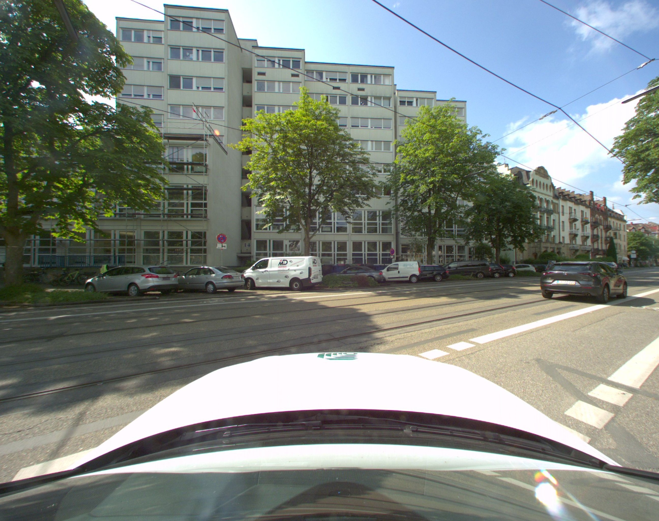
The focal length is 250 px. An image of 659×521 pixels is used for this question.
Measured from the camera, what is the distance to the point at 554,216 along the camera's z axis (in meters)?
51.0

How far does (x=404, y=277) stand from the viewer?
19.2 m

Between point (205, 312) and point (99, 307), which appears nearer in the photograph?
point (205, 312)

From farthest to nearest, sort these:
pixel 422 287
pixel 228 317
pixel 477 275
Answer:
pixel 477 275 > pixel 422 287 > pixel 228 317

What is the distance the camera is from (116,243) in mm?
19547

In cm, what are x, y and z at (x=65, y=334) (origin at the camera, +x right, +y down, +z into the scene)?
(-534, 148, 490)

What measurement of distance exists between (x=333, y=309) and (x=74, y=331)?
19.2ft

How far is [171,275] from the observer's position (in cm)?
1202

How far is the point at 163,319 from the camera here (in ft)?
20.3

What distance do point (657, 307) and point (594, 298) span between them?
55.5 inches

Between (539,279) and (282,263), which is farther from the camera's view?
(282,263)

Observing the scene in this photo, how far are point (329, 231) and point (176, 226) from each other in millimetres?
15663

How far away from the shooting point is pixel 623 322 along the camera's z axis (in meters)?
5.82

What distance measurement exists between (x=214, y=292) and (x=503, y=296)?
13.3m

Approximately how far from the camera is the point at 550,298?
963 cm

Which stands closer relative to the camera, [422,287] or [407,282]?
[422,287]

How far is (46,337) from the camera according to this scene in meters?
4.69

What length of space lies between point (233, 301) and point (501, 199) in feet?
111

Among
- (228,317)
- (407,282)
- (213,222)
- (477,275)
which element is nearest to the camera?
(228,317)

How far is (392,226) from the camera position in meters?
30.1

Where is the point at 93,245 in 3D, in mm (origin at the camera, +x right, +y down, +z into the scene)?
(-18977, -1031, 19444)

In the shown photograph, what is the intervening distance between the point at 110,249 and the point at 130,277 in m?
11.7

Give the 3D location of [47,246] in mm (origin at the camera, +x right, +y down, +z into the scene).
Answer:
(-24985, -1104, 21524)
